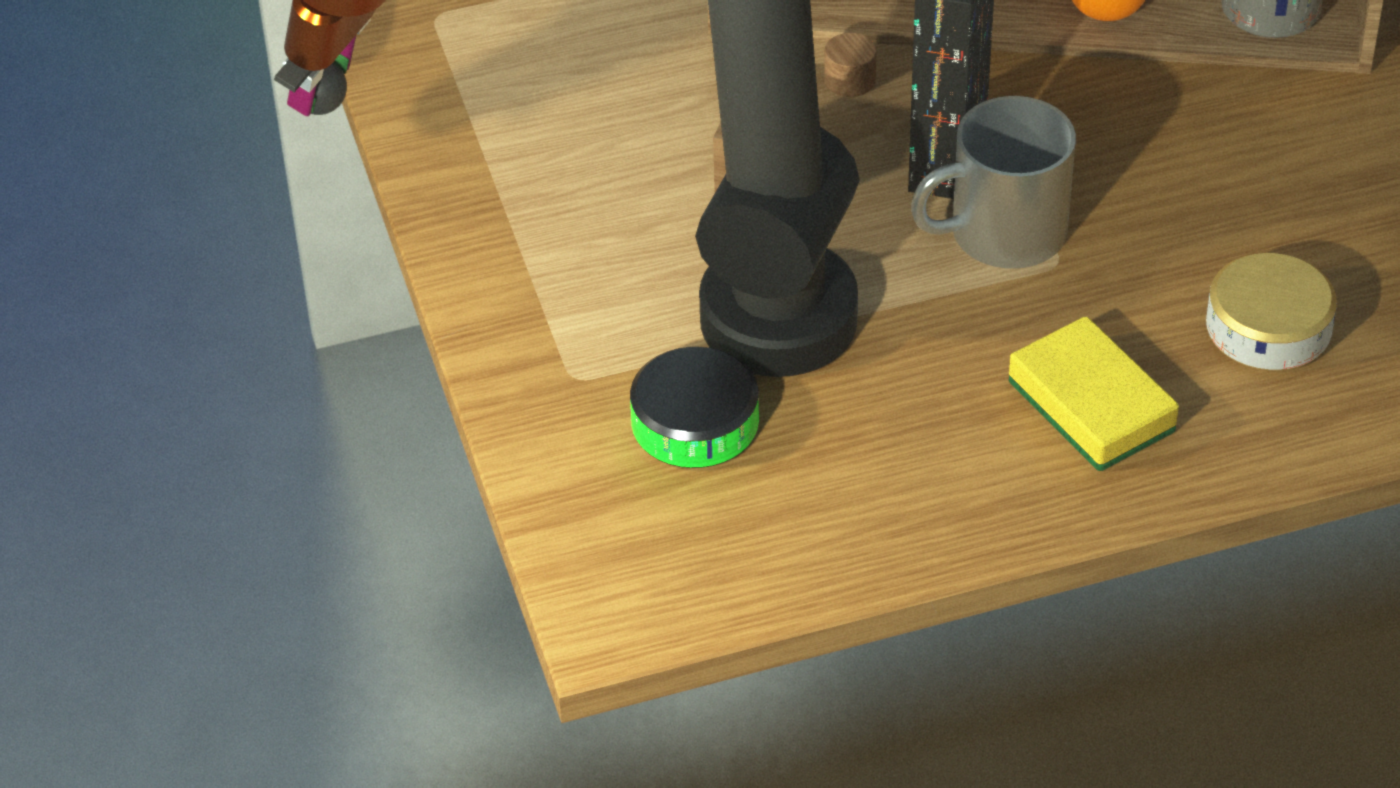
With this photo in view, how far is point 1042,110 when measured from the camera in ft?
7.317

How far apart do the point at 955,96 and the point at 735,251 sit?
219 millimetres

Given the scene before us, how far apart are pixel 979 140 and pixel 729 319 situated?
0.232 m

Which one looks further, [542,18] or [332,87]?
[542,18]

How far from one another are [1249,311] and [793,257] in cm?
31.8

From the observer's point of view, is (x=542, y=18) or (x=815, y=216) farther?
(x=542, y=18)

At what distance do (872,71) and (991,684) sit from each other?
0.661m

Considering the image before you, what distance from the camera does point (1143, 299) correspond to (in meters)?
2.220

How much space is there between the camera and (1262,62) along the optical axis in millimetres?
2376

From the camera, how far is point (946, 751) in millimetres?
2740

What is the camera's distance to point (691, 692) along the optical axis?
278.9 cm

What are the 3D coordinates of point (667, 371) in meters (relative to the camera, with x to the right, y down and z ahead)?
(-0.022, -0.015, 2.135)

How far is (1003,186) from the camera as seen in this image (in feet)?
7.175

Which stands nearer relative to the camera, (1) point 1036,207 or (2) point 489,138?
(1) point 1036,207

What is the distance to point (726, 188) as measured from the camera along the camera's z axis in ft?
6.884

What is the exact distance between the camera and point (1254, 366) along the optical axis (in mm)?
2167

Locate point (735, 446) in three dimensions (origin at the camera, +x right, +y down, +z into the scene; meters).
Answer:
(0.023, 0.035, 2.117)
